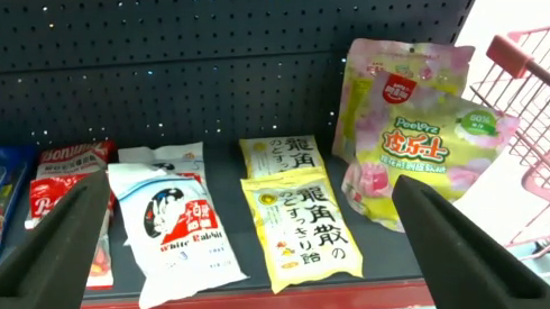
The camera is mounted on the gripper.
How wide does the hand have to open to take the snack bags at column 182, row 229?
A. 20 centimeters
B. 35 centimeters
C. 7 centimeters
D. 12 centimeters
D
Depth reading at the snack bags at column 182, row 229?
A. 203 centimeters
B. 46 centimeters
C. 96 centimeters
B
